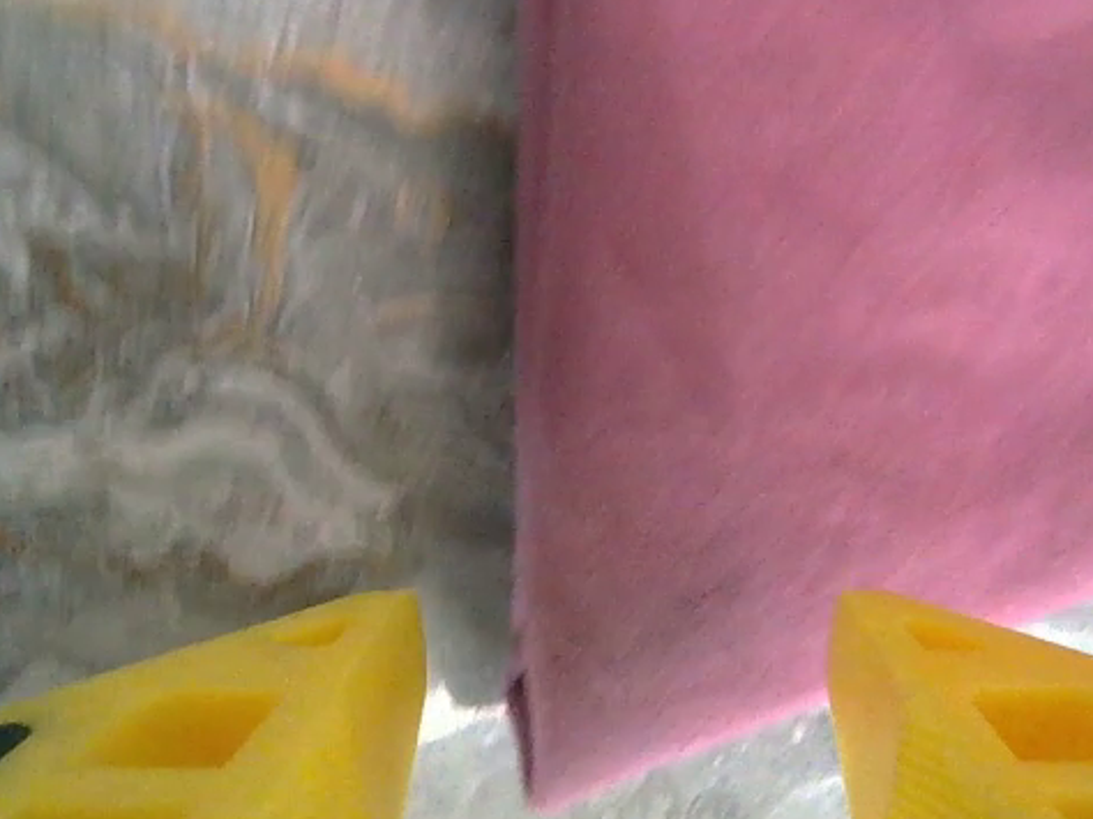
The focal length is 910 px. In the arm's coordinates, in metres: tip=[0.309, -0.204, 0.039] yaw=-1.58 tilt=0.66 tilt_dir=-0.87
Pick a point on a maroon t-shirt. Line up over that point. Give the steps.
Maroon t-shirt: pixel (879, 211)
Where the gripper would land: (614, 633)
Offset right in the image ≈ 0.032 m
Offset up in the image ≈ 0.045 m
Image right, in the arm's axes = (cos(yaw), sin(yaw)) = (cos(-1.58), sin(-1.58)) = (-0.009, -1.000)
Image up, in the arm's axes = (-sin(yaw), cos(yaw)) = (1.000, -0.009)
Move = offset right * image right + offset up * image up = 0.032 * (-0.009, -1.000) + 0.045 * (1.000, -0.009) = (0.045, -0.032) m
Target = tip + move = (0.309, -0.204) + (0.045, -0.032) = (0.354, -0.236) m
Distance to move = sqrt(0.045^2 + (-0.032)^2) = 0.055 m
Lined up before the move (within 0.02 m)? 0.055 >= 0.02, so no
